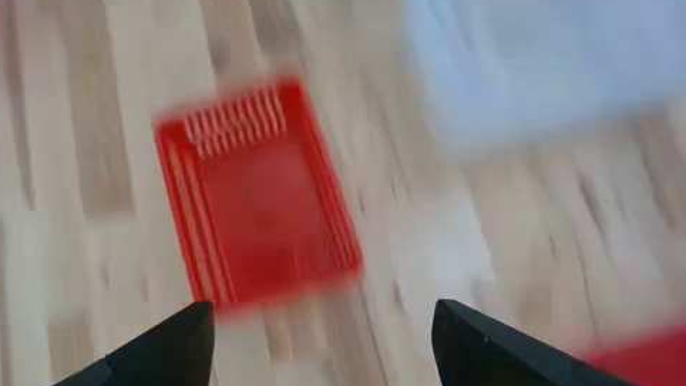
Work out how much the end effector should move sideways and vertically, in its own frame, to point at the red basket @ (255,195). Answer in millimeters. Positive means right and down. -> (-32, 41)
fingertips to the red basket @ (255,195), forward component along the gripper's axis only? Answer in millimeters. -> 268
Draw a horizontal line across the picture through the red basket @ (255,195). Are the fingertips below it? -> yes
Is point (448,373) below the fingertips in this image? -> yes
